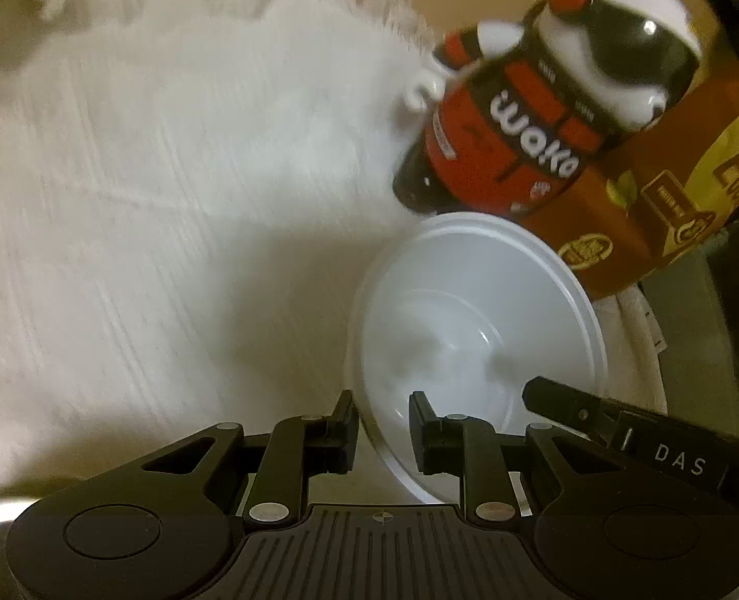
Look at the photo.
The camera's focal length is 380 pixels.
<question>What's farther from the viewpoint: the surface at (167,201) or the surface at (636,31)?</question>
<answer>The surface at (167,201)</answer>
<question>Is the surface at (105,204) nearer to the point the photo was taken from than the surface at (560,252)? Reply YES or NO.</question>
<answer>YES</answer>
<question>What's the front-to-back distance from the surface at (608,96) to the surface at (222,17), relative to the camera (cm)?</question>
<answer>3.7 centimetres</answer>
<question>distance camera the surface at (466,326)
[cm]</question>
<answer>17.1 centimetres</answer>
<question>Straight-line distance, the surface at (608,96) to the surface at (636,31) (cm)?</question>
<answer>4.1 centimetres</answer>
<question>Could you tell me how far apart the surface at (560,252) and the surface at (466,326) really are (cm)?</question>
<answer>14.9 centimetres</answer>
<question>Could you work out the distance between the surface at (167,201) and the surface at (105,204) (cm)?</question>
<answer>4.0 centimetres</answer>
